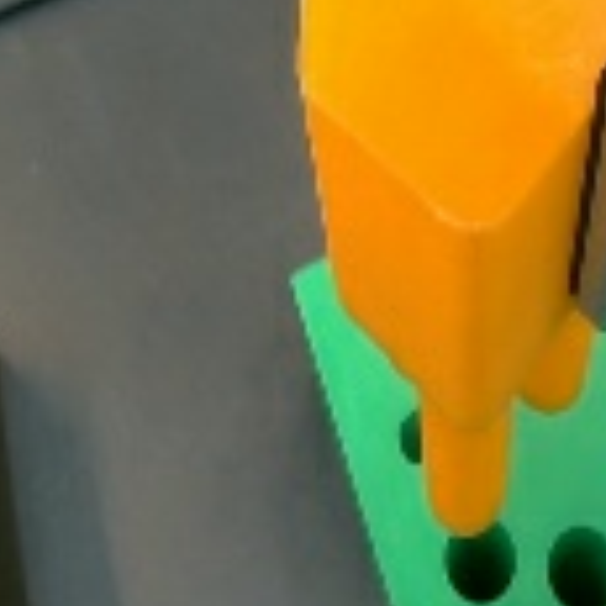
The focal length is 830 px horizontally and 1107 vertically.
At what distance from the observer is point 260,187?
1.301 feet

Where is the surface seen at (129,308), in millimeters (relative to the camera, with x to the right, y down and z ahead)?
(-75, 2, 379)

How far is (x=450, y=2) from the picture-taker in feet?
0.380

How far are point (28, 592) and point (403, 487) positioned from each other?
0.154 m

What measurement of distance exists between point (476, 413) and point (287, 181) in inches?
10.79

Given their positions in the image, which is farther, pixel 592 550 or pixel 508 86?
pixel 592 550

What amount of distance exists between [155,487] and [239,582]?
0.158 feet

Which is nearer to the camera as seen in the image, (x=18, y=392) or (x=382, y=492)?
(x=382, y=492)

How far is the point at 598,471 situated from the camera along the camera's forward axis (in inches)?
9.88

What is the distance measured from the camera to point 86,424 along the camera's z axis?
355 millimetres

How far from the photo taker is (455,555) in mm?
266

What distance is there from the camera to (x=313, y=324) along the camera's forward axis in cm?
29.7

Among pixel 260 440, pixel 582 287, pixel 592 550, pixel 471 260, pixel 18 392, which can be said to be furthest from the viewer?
pixel 18 392

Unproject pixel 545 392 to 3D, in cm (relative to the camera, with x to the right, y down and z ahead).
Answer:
(5.6, 1.6, 18.5)

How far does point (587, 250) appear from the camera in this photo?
0.121 m

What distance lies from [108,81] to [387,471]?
256 millimetres

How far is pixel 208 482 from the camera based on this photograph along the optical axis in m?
0.333

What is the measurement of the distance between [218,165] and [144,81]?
65mm

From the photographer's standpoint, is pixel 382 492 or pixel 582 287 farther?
pixel 382 492

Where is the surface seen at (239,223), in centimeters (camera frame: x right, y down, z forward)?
(-2.8, -2.7, 38.9)

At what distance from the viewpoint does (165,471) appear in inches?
13.33

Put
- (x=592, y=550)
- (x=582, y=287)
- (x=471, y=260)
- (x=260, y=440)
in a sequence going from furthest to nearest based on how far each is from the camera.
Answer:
(x=260, y=440), (x=592, y=550), (x=582, y=287), (x=471, y=260)

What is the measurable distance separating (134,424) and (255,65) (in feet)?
0.527
